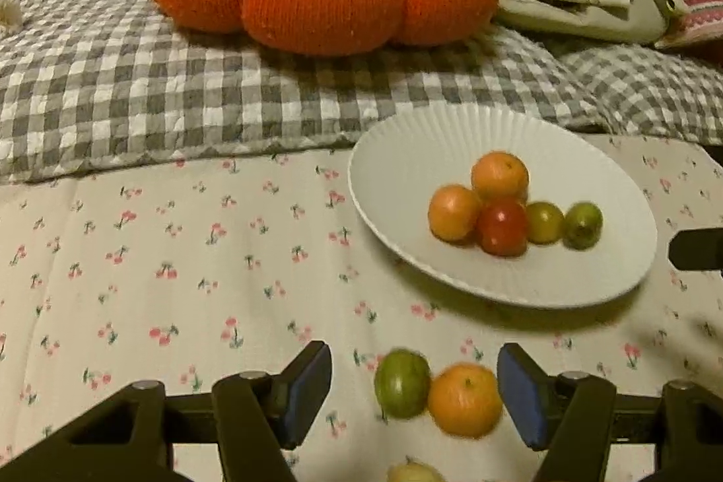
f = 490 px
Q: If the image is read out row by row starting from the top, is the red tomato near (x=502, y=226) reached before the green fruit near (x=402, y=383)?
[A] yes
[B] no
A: [A]
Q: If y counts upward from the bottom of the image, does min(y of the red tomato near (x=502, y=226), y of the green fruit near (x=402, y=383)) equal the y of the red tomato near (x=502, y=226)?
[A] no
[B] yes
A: [A]
